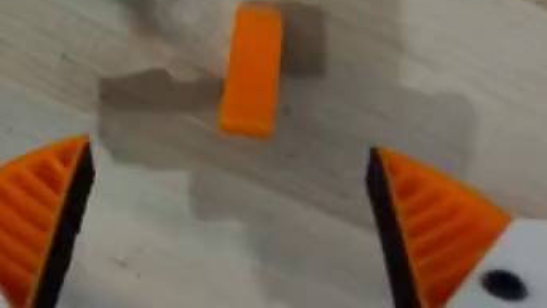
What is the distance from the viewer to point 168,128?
0.980ft

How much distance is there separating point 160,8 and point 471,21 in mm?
150

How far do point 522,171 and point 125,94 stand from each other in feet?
0.682

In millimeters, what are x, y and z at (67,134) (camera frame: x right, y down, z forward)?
(-108, -10, 297)

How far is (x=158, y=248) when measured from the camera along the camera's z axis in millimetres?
321

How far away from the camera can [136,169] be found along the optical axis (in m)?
0.305

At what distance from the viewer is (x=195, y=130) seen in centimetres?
30.0

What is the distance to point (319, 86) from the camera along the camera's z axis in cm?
29.6

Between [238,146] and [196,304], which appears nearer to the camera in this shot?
[238,146]

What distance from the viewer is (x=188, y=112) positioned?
0.974 ft

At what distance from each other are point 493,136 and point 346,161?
0.243 feet

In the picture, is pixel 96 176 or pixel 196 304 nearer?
pixel 96 176

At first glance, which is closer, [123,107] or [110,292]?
[123,107]

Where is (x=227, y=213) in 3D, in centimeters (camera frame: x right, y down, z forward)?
(-2.5, 3.2, 31.6)

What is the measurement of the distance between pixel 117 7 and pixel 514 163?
0.710ft

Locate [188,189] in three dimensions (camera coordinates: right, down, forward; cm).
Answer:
(-4.6, 1.9, 31.0)

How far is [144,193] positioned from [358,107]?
0.397 feet

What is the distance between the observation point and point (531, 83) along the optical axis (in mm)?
301

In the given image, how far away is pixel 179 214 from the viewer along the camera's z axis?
1.034 ft

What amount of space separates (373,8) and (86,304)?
0.225m

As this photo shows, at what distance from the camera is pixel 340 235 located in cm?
32.3
